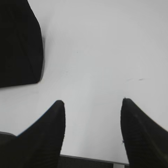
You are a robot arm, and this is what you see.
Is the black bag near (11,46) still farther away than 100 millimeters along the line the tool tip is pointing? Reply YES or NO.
YES
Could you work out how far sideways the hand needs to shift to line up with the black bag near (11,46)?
left: 132 millimeters
